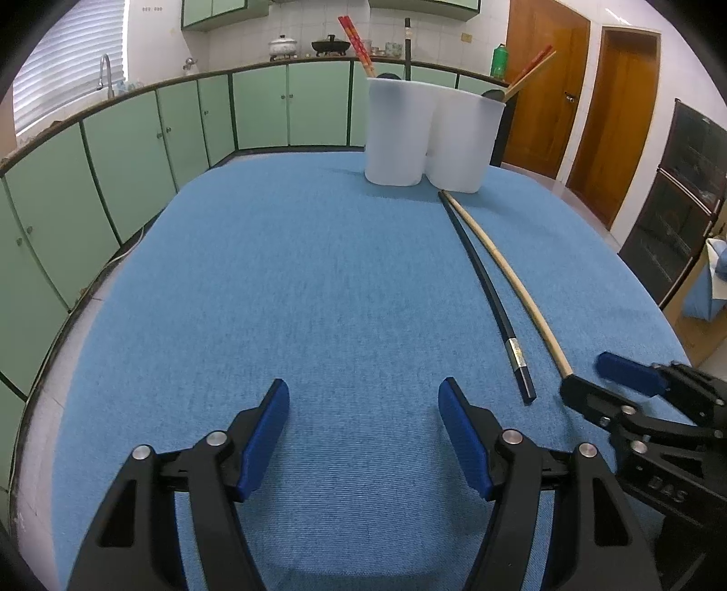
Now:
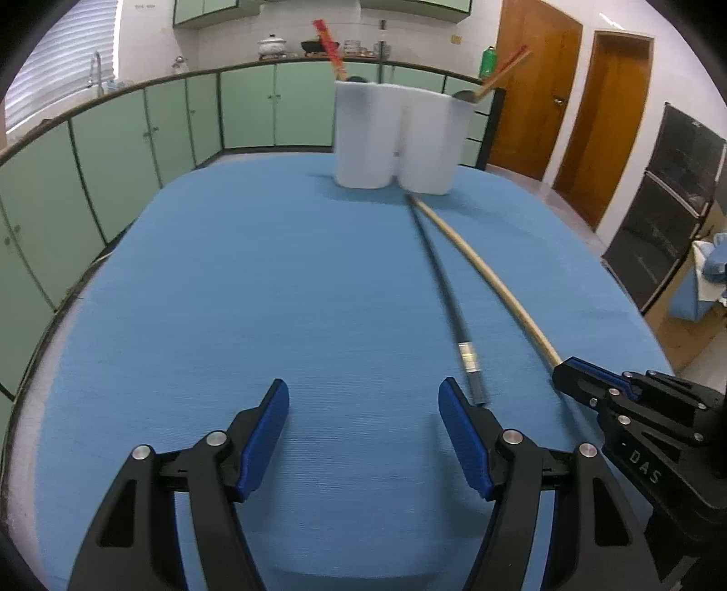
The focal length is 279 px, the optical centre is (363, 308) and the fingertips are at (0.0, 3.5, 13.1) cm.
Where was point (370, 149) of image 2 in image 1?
[403, 147]
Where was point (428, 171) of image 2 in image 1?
[459, 169]
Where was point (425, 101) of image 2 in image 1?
[456, 99]
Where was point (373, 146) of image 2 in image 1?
[405, 143]
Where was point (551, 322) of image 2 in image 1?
[576, 321]
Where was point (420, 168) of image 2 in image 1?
[452, 166]
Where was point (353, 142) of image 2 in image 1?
[385, 140]
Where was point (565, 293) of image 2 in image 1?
[593, 292]
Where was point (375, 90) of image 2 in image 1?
[408, 87]
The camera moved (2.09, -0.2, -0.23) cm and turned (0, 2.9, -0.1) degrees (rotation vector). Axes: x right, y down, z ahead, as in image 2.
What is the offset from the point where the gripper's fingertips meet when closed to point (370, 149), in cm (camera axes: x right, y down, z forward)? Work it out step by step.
In image 1: (403, 147)
Lens distortion: too large to triangulate
Estimated depth: about 25.2 cm
Right of the camera: about 0.8 cm
Down from the camera: about -16.2 cm
Offset = (right, down, depth) - fingertips = (0.8, -16.2, 25.2) - (0.0, 3.5, 13.1) = (0.8, -19.7, 12.1) cm
Between the fingers? no
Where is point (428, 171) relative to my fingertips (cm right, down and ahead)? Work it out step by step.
In image 1: (459, 169)
Lens distortion: too large to triangulate
Estimated depth: about 27.7 cm
Right of the camera: about 7.2 cm
Down from the camera: about -15.2 cm
Offset = (right, down, depth) - fingertips = (7.2, -15.2, 27.7) - (0.0, 3.5, 13.1) = (7.2, -18.7, 14.6) cm
Between the fingers? no
